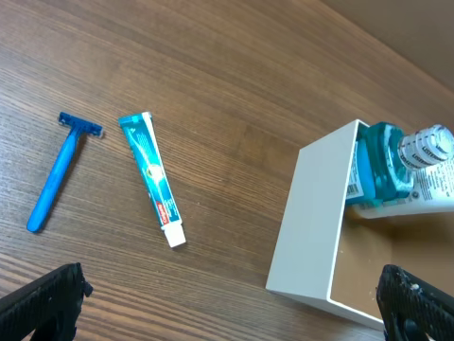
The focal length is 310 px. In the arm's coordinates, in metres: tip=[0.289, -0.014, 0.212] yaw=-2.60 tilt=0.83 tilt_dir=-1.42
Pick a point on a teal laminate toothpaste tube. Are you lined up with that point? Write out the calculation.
Teal laminate toothpaste tube: pixel (135, 123)
Where the gripper would land, going straight down: (138, 269)
Error right in the picture ≈ -0.018 m
Error up in the picture ≈ 0.144 m
Picture right, in the arm's axes = (cos(yaw), sin(yaw)) = (cos(-2.60), sin(-2.60)) = (-0.857, -0.516)
Picture up, in the arm's axes = (-sin(yaw), cos(yaw)) = (0.516, -0.857)
Move = error right × picture right + error up × picture up = -0.018 × (-0.857, -0.516) + 0.144 × (0.516, -0.857) = (0.090, -0.114) m
Goal = tip + move = (0.289, -0.014) + (0.090, -0.114) = (0.379, -0.128) m
Length of the move = √(0.090² + (-0.114)²) = 0.145 m
Lined up (within 0.02 m)? 0.145 ≥ 0.02, so no
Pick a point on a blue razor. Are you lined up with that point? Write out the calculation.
Blue razor: pixel (81, 126)
Where the gripper would land, going straight down: (138, 269)
Error right in the picture ≈ -0.067 m
Error up in the picture ≈ 0.130 m
Picture right, in the arm's axes = (cos(yaw), sin(yaw)) = (cos(-2.60), sin(-2.60)) = (-0.857, -0.516)
Picture up, in the arm's axes = (-sin(yaw), cos(yaw)) = (0.516, -0.857)
Move = error right × picture right + error up × picture up = -0.067 × (-0.857, -0.516) + 0.130 × (0.516, -0.857) = (0.124, -0.077) m
Goal = tip + move = (0.289, -0.014) + (0.124, -0.077) = (0.413, -0.091) m
Length of the move = √(0.124² + (-0.077)²) = 0.146 m
Lined up (within 0.02 m)? 0.146 ≥ 0.02, so no
